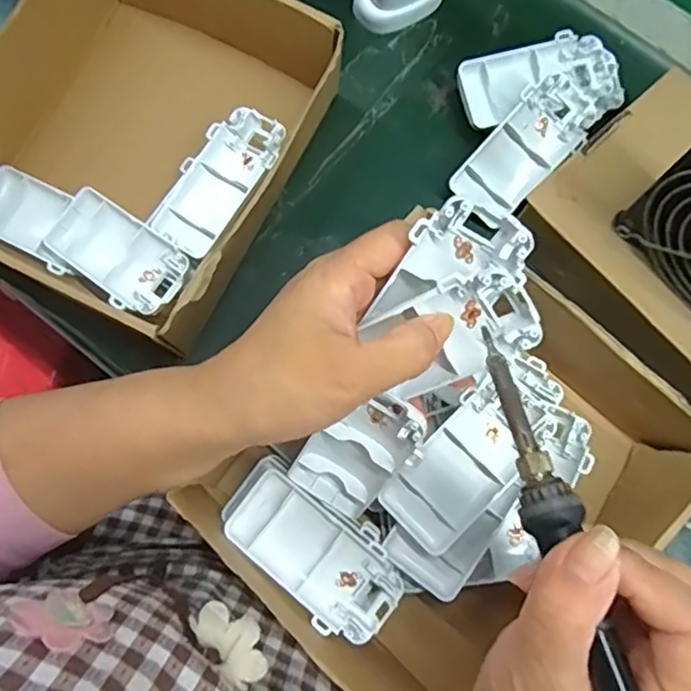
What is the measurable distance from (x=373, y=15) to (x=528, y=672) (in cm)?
40.2

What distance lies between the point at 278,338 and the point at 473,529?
0.16 meters

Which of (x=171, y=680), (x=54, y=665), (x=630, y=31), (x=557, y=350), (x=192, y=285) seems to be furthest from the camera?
(x=630, y=31)

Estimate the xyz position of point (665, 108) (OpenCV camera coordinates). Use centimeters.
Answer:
(18.6, -13.8, 38.3)

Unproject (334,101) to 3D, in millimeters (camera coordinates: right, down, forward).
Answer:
(-8, -165, 432)

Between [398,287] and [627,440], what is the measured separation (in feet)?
0.63

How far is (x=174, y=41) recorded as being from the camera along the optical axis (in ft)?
1.54

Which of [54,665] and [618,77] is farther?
[618,77]

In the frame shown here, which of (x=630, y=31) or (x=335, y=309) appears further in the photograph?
(x=630, y=31)

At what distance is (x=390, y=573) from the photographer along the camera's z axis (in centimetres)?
33.4

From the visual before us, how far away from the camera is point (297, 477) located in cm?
35.7

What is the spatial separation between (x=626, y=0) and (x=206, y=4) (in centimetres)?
29.6

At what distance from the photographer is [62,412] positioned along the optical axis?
0.31 m

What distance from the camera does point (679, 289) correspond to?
14.13 inches

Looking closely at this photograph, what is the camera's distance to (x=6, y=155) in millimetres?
405

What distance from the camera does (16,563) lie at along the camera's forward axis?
32.9cm

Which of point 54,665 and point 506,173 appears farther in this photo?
point 506,173

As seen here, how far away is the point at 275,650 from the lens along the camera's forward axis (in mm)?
340

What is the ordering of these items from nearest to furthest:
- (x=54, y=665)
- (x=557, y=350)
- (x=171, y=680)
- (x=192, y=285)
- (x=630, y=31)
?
(x=54, y=665)
(x=171, y=680)
(x=192, y=285)
(x=557, y=350)
(x=630, y=31)

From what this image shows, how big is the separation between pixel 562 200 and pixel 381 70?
0.526 ft

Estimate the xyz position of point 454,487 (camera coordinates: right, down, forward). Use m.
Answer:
(0.057, 0.075, 0.345)

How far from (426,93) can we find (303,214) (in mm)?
120

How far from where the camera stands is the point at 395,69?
1.449 feet
